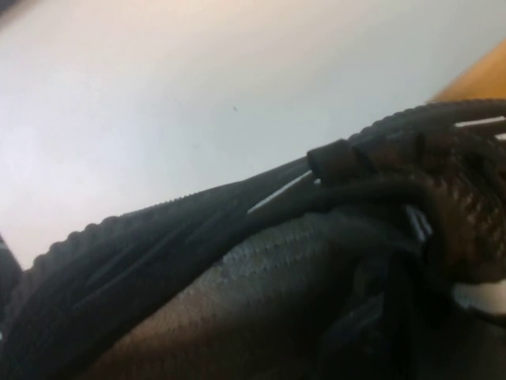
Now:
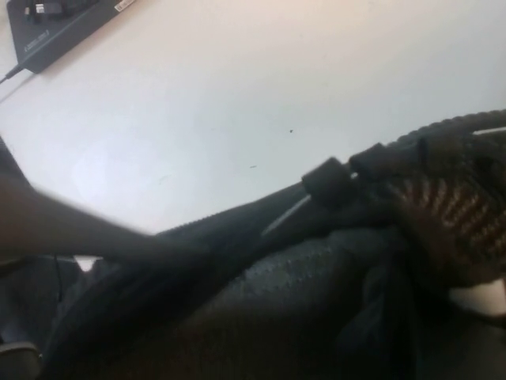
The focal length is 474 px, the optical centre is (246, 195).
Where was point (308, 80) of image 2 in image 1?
[254, 64]
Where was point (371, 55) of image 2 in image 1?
[316, 40]
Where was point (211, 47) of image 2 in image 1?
[153, 28]
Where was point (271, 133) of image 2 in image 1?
[216, 119]
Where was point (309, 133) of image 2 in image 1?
[255, 119]
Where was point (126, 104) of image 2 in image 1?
[63, 87]
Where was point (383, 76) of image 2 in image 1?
[329, 61]
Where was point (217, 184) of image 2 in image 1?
[160, 172]
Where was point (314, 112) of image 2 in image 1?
[260, 97]
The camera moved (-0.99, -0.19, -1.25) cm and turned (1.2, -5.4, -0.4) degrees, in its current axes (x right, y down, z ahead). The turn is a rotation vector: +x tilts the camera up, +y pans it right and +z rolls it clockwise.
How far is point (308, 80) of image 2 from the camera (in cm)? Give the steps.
Match in image 1: (254, 64)
Lens distortion: small
Without the rotation = (254, 64) rotated by (-1.2, 5.4, 0.4) degrees = (300, 74)
Parallax in x = 300 - 308 = -8 px, too small to triangulate
Estimated depth ~ 47.5 cm
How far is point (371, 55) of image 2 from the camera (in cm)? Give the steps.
Match in image 1: (316, 40)
Lens distortion: small
Without the rotation = (316, 40) rotated by (-1.2, 5.4, 0.4) degrees = (363, 49)
Parallax in x = 363 - 371 = -8 px, too small to triangulate
Estimated depth ~ 45.2 cm
